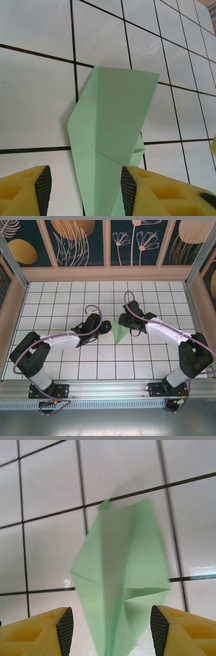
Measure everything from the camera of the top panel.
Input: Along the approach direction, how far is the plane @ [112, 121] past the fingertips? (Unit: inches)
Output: 4.3 in
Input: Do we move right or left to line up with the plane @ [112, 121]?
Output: Right
